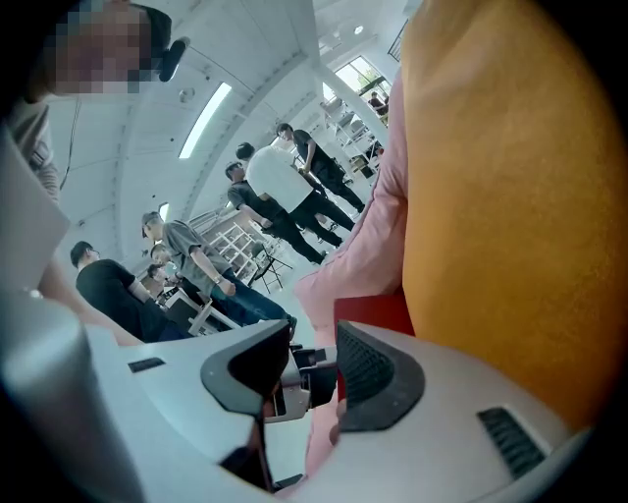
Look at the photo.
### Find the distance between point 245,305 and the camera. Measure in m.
1.136 m

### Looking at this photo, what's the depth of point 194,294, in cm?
123.2 cm

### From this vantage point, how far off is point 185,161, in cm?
206.2 cm

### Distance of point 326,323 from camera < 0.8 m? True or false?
true

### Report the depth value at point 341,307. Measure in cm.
28.7 cm

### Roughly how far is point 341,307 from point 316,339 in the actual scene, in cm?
22.4 cm

